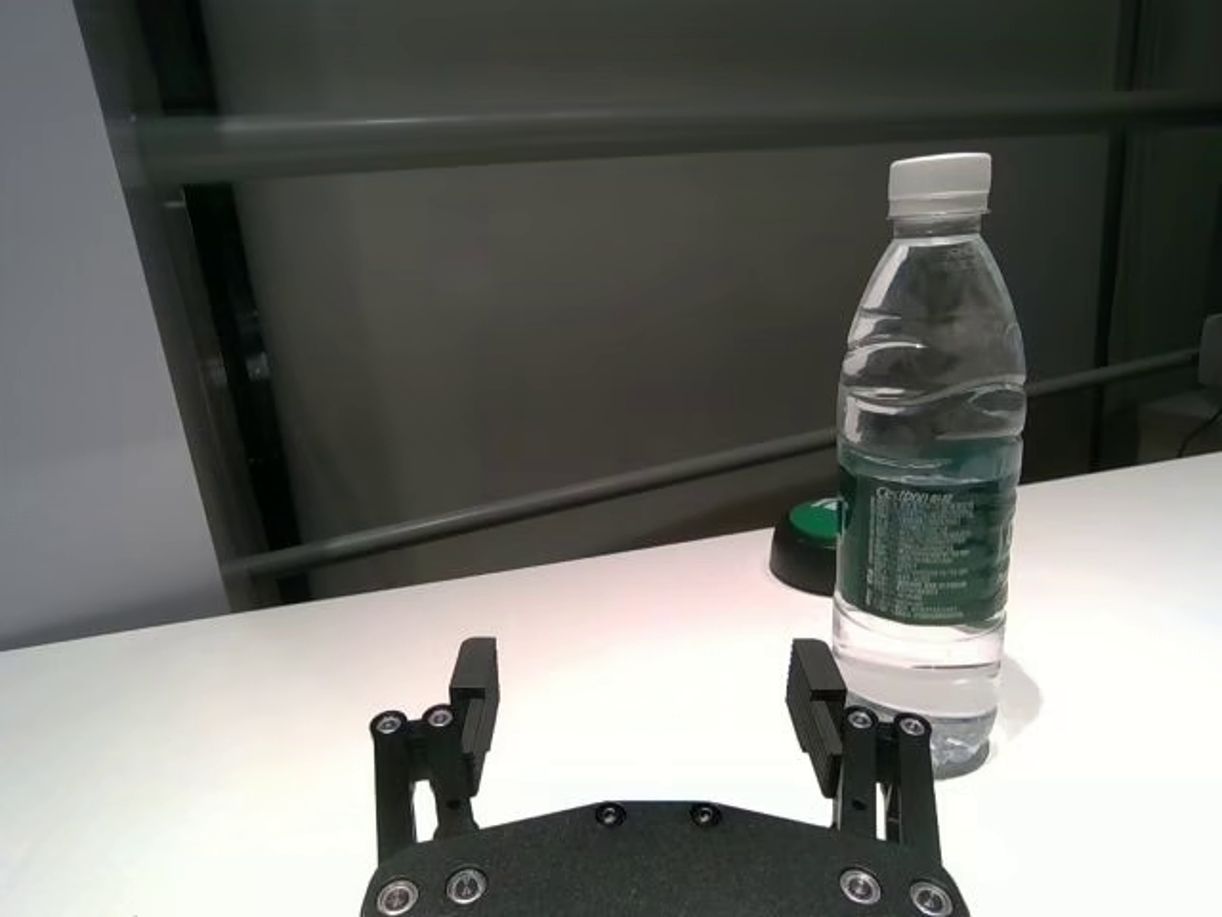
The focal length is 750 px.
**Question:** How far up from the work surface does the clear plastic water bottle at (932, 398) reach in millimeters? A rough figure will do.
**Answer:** 218

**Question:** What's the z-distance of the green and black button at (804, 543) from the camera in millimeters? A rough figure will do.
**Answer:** 436

